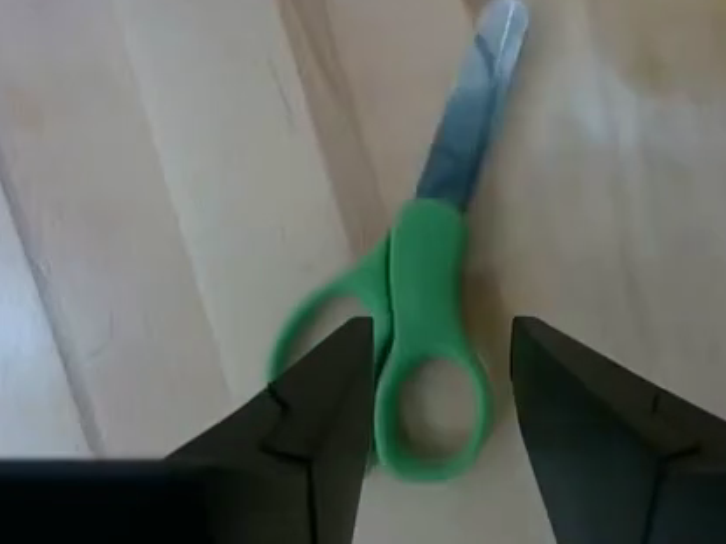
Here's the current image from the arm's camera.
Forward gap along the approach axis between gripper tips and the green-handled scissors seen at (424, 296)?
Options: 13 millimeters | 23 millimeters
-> 23 millimeters
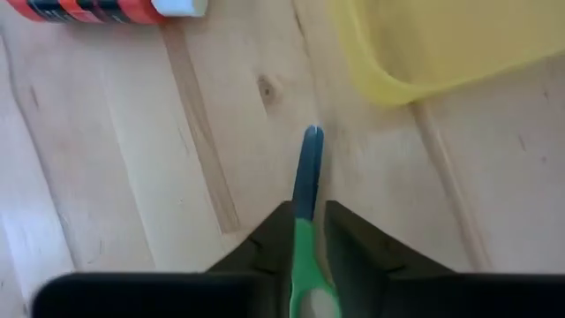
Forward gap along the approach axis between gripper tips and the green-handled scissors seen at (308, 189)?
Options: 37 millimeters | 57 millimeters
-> 37 millimeters
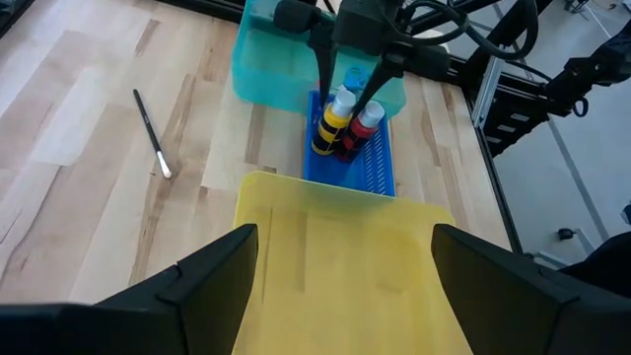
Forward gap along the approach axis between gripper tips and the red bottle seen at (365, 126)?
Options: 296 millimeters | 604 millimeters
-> 296 millimeters
